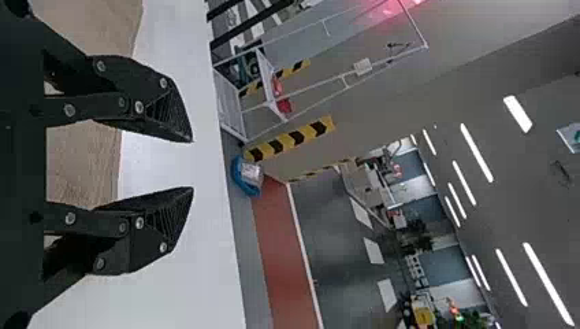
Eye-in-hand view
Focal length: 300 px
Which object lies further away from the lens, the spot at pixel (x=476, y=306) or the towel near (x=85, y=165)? I'd go with the spot at pixel (x=476, y=306).
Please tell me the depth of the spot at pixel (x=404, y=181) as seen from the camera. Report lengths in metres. Approximately 12.9 meters.
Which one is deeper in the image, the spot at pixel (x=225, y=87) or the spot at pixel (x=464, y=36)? The more distant is the spot at pixel (x=225, y=87).
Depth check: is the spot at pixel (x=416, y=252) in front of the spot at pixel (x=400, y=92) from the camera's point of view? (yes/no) No
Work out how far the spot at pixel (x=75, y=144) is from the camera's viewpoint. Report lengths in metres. 0.3 meters from the camera.
